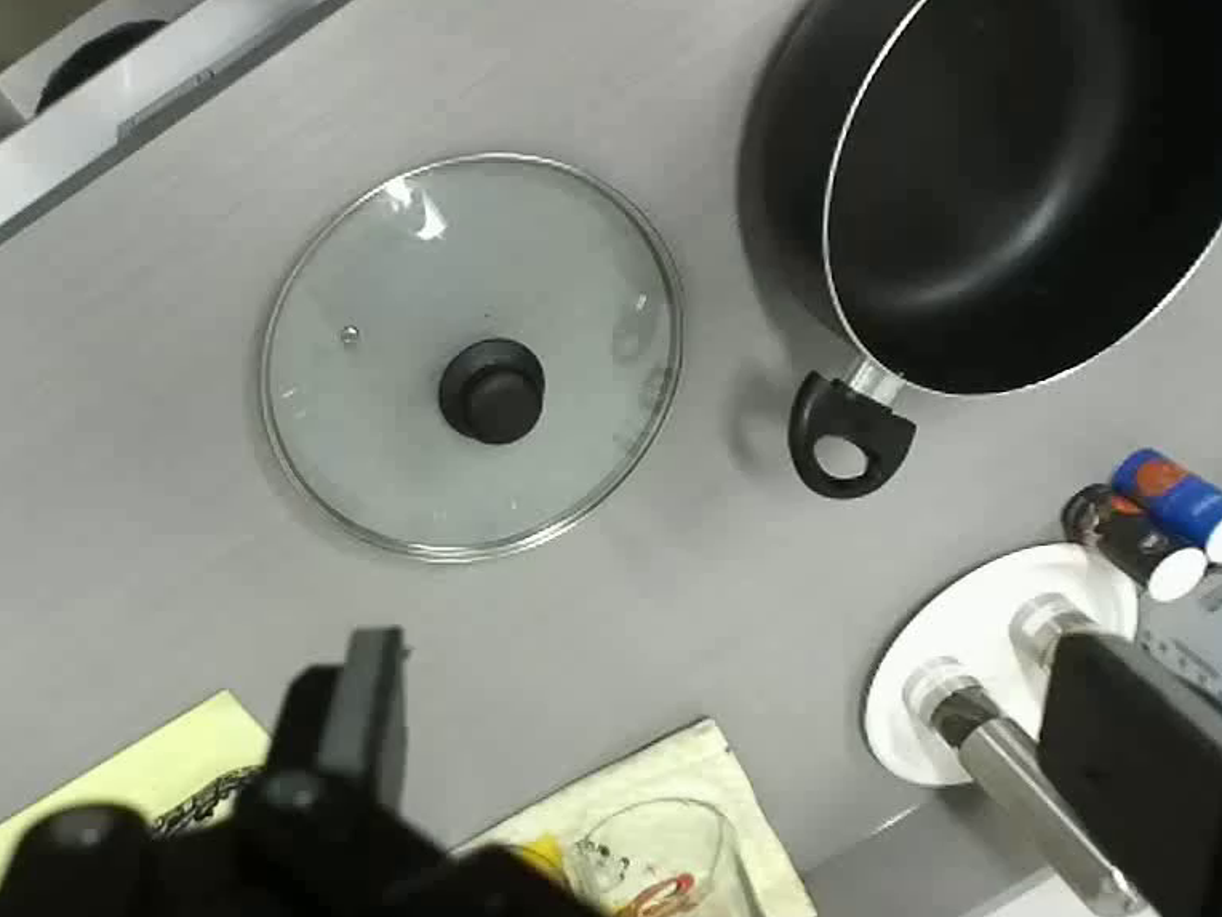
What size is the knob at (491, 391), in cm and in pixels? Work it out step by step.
True span ≈ 5.9 cm
Edge pixels: (491, 338), (491, 444)
Span in pixels = 444 - 338 = 106 px
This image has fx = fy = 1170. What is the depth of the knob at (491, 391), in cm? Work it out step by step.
Depth = focal length * true span / span in pixels = 1170 * 5.9 / 106 = 65.1 cm
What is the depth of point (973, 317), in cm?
70.1
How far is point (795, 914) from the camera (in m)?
0.974
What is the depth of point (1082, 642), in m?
0.153
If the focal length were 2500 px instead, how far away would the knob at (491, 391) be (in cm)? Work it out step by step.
Depth = focal length * true span / span in pixels = 2500 * 5.9 / 106 = 139.2 cm
